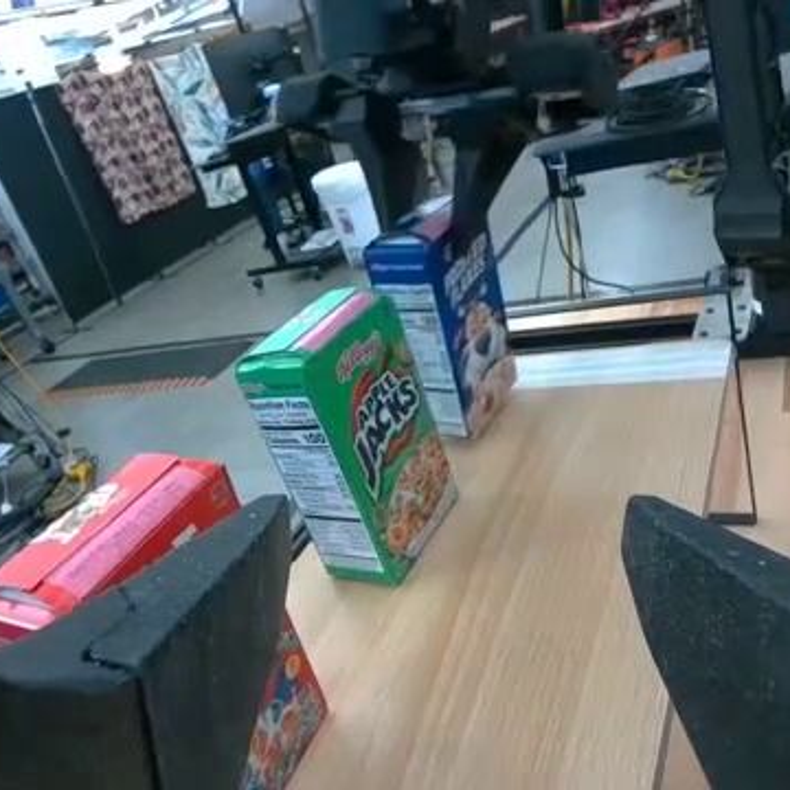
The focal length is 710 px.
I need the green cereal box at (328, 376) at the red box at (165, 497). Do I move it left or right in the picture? Left
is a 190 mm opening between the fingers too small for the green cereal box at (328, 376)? No
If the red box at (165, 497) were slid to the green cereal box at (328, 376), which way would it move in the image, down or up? Up
